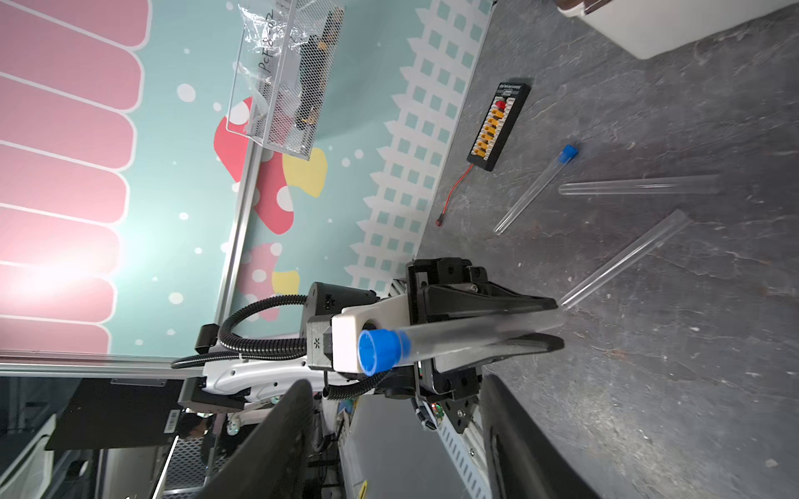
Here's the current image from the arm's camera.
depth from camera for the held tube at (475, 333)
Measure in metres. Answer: 0.152
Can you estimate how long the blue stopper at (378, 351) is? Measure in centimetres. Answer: 2.3
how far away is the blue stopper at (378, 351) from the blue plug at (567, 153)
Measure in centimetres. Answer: 38.9
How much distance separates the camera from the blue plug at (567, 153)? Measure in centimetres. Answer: 37.8
